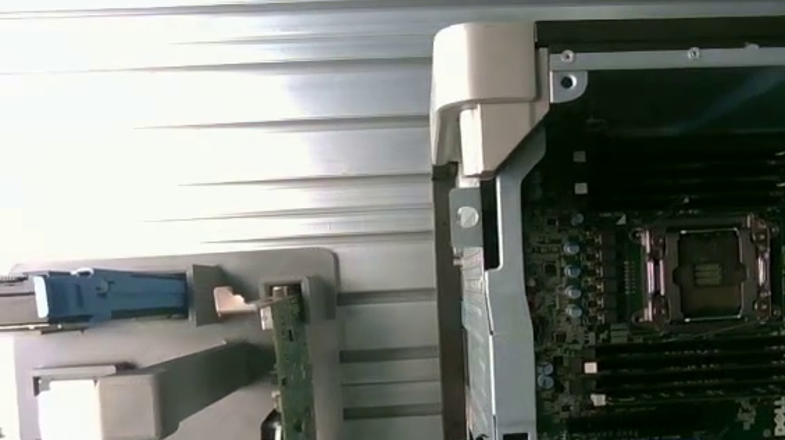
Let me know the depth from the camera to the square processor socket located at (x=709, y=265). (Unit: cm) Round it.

36 centimetres

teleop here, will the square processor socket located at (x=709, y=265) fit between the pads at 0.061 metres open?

no

